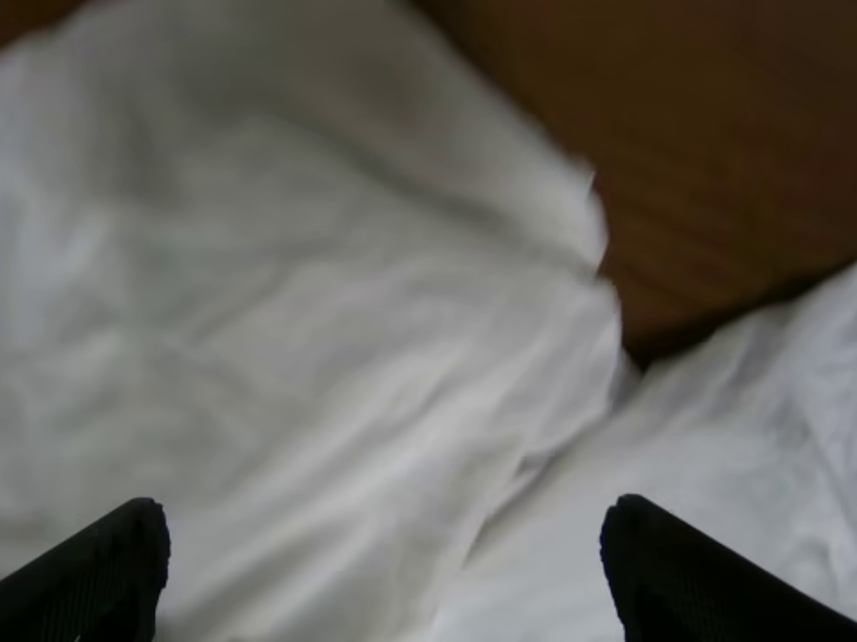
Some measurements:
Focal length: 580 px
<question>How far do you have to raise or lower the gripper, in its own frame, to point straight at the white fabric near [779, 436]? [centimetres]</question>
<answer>Go 10.0 cm down.</answer>
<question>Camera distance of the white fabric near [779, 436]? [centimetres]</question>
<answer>I'd estimate 27.9 cm.</answer>
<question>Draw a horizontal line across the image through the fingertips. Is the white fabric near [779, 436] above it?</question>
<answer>Yes.</answer>
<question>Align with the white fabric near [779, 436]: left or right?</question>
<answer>I'd say right.</answer>
